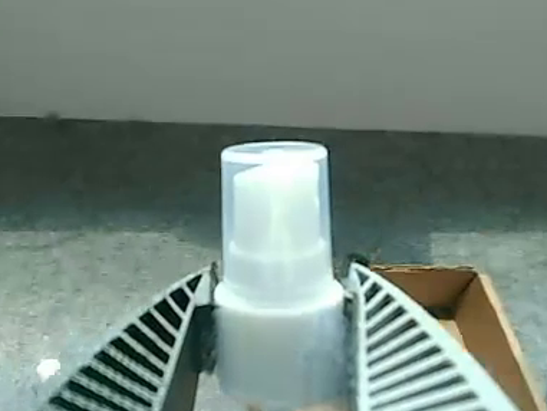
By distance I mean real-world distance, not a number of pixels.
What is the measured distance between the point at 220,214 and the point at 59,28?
0.172 metres

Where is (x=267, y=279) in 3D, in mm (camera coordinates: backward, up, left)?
(-123, -14, 1)

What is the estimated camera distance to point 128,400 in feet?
0.317

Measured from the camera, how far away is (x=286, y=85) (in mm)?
511

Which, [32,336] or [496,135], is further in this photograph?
[496,135]

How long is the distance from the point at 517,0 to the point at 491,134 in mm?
132

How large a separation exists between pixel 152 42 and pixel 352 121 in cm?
18.2

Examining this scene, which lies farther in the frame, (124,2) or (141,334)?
(124,2)

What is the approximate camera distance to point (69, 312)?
0.389 meters

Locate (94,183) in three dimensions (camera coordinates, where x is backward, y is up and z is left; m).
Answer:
(-0.461, 0.016, 0.129)

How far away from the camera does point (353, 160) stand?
528 millimetres

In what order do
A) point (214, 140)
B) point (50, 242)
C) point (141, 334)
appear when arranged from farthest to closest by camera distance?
1. point (214, 140)
2. point (50, 242)
3. point (141, 334)

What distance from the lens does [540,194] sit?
53.8cm

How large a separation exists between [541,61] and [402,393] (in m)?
0.498

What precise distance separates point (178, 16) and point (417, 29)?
17.9cm

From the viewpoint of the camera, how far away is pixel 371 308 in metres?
0.120

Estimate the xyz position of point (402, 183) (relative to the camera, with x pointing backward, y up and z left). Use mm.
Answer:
(-518, 18, -102)

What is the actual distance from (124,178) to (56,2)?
0.425 feet

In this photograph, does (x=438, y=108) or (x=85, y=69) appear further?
(x=438, y=108)

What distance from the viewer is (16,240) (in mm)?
416

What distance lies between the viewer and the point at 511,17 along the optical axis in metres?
0.496

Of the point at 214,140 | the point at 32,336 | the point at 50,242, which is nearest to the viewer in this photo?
the point at 32,336

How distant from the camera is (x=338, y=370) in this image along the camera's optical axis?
126 mm
